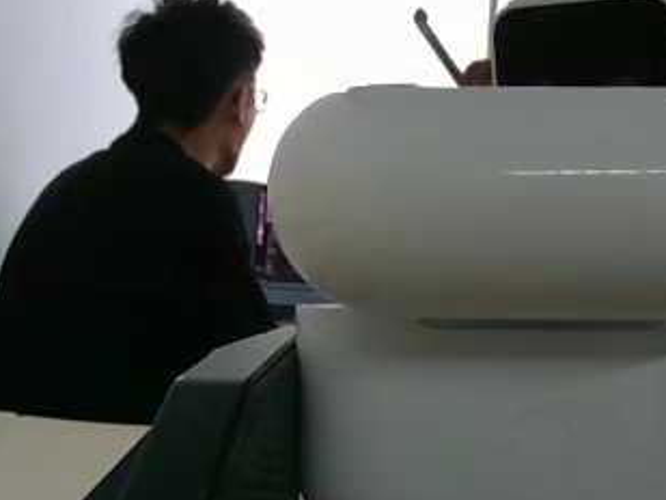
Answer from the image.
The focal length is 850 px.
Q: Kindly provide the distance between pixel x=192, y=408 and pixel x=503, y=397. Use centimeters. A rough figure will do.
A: 3 centimetres.
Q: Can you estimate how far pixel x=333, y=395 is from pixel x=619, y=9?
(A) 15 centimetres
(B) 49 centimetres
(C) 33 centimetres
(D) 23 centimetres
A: A
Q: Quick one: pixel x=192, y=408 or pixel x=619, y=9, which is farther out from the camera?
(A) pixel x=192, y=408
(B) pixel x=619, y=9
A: B
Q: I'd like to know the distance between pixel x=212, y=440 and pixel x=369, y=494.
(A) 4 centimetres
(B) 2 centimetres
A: B
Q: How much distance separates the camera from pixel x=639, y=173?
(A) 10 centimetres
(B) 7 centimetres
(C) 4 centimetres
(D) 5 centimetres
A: B
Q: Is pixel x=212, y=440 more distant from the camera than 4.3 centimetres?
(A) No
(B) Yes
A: B
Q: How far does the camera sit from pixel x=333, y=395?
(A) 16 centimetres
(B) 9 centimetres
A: B
